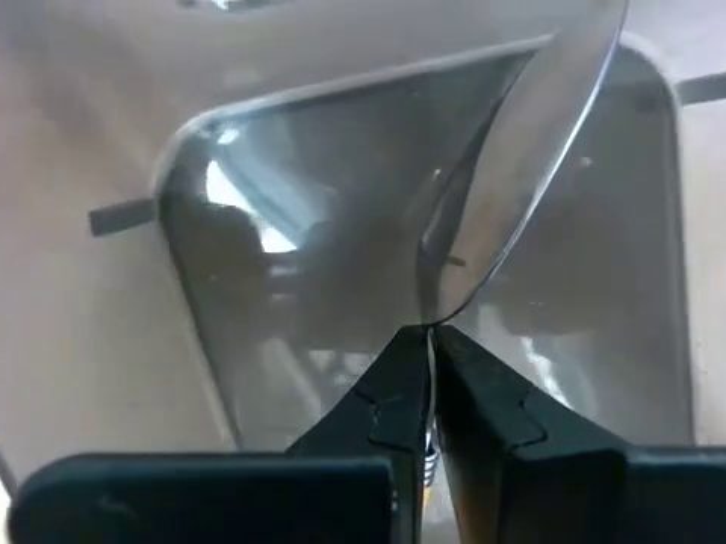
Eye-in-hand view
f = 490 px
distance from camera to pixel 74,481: 3.5 cm
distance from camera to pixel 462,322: 12.2 cm
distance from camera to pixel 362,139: 11.3 cm
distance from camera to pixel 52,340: 12.6 cm
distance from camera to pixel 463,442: 7.8 cm
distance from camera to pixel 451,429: 8.6 cm
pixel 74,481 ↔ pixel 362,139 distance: 9.2 cm
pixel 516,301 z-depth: 12.1 cm
